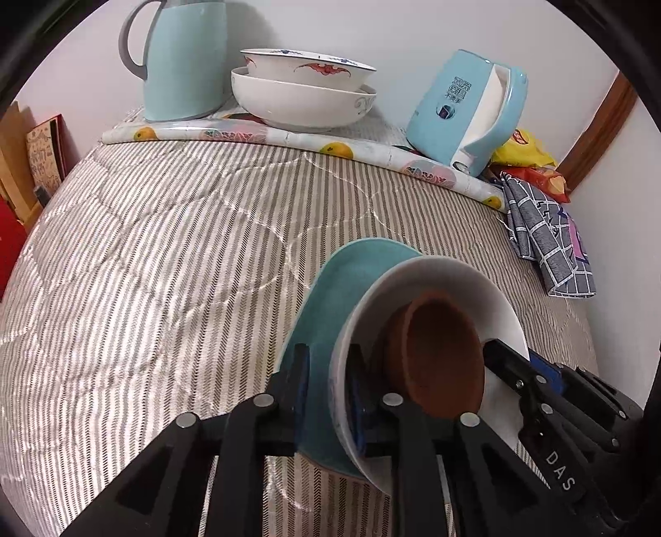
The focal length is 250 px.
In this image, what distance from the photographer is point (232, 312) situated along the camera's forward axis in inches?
6.37

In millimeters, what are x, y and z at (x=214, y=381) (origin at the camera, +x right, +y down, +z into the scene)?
(-69, 58, 138)

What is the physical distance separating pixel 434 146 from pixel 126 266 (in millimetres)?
397

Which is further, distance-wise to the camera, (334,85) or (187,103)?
(187,103)

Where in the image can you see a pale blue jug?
[186, 62]

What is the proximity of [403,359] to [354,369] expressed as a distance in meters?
0.020

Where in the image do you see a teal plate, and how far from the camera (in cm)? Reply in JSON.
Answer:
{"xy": [355, 273], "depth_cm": 14.3}

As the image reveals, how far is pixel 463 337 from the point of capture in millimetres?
121

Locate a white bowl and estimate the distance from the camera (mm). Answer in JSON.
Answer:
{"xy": [455, 285], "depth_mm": 126}

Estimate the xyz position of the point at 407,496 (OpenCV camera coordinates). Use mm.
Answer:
(19, 48, 41)

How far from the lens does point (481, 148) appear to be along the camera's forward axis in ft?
0.812

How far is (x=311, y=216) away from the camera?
21.9 cm

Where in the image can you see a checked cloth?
(545,240)

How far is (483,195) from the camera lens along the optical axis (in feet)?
0.978

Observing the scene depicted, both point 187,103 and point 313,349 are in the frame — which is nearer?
point 313,349

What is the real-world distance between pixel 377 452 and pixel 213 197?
0.745ft

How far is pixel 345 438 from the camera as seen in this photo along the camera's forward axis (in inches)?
3.04

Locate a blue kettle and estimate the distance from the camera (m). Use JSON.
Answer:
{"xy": [463, 112], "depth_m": 0.245}

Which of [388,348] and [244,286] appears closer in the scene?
[388,348]

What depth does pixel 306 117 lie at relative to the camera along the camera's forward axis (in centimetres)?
23.1

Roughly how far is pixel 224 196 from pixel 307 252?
9.6 cm

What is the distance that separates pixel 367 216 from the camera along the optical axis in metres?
0.236

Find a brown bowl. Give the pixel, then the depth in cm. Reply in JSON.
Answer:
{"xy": [442, 351], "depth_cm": 12.0}
